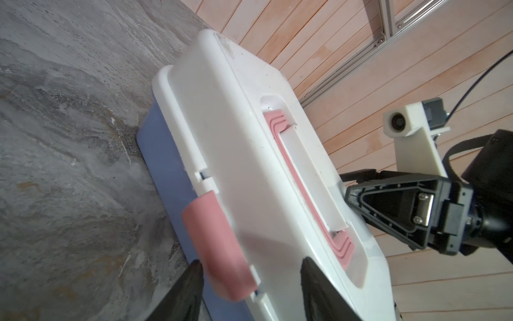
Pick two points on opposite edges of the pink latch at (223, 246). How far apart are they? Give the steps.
Actual size ≈ 2.1 cm
Edges: (199, 257), (237, 240)
Apparent size = √((237 - 199)² + (257 - 240)²) = 42 px
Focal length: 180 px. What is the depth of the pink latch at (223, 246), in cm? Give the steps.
Depth = focal length × actual size / apparent size = 180 × 2.1 / 42 = 9.0 cm
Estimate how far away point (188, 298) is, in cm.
7.3
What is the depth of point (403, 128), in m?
0.20
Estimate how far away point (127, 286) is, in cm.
13.4
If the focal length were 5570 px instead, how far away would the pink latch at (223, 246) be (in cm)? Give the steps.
Depth = focal length × actual size / apparent size = 5570 × 2.1 / 42 = 278.5 cm
